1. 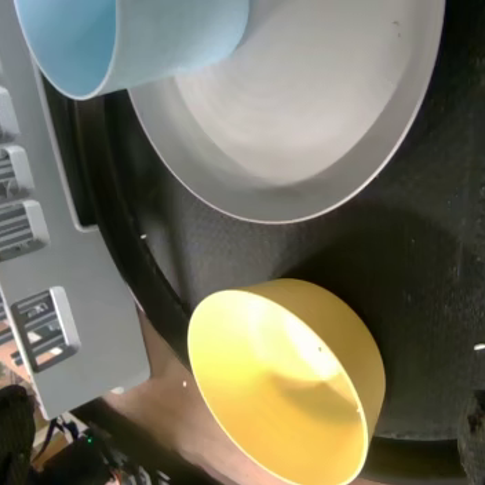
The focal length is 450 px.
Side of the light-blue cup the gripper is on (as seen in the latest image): right
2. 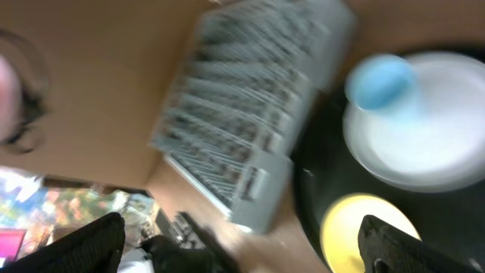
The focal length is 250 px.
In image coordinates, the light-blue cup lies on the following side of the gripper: right.
